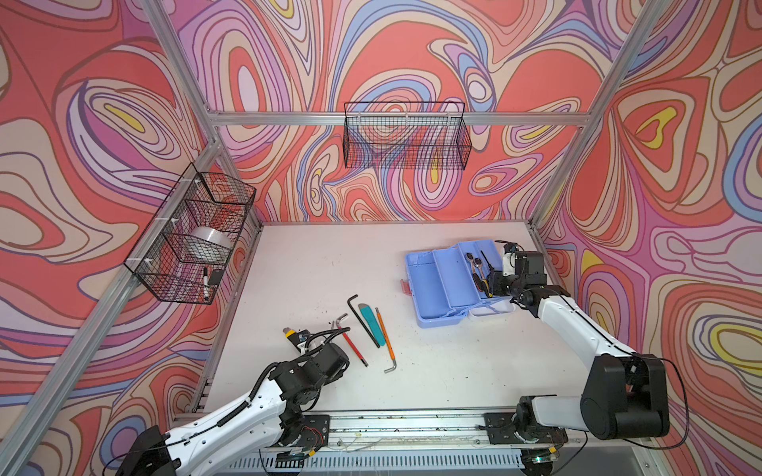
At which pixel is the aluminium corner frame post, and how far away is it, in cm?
(650, 14), 72.1 cm
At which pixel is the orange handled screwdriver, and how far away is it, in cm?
(380, 318), 95.2 cm
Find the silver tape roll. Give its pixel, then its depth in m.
(210, 233), 0.755 m
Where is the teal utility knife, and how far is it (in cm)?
(370, 317), 95.5 cm
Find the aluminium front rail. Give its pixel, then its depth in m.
(367, 429), 0.762 m
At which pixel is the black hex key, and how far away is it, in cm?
(349, 303), 98.8 cm
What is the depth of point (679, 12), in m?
0.672
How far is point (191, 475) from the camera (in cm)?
47.4
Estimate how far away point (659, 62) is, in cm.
71.6
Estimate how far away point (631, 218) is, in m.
0.788
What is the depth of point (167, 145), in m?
0.757
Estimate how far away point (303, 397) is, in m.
0.575
